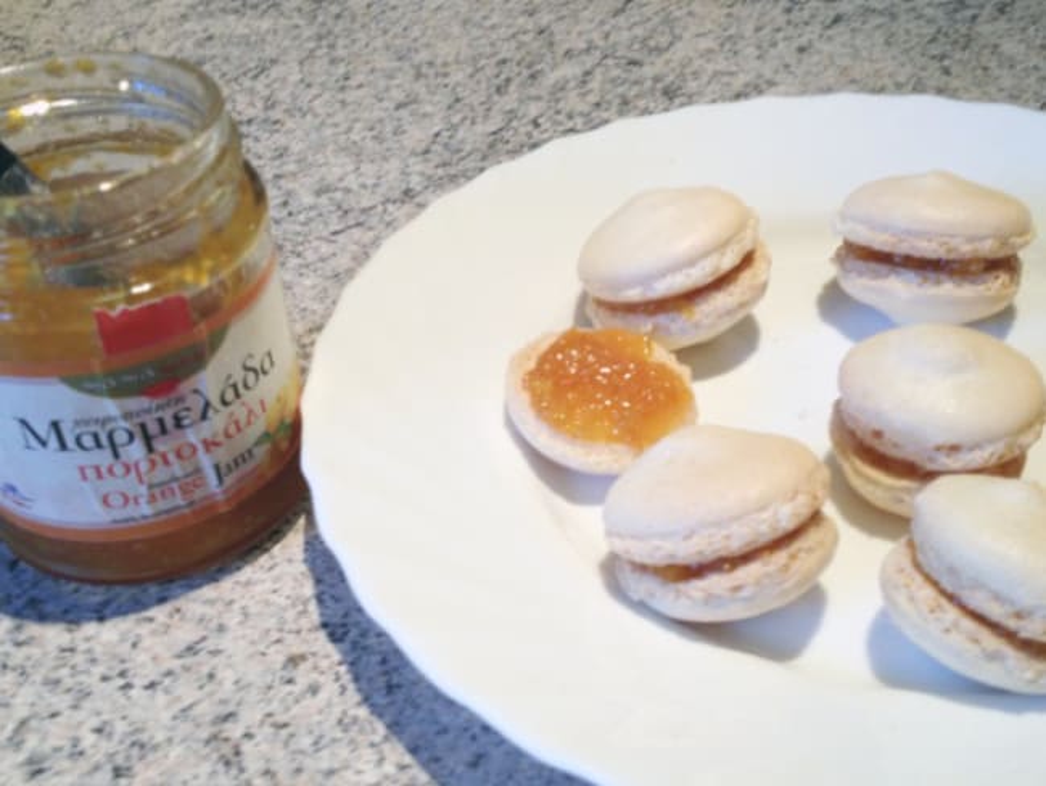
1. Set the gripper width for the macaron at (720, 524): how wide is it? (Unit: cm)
4.2 centimeters
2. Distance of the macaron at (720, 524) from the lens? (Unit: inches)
12.8 inches
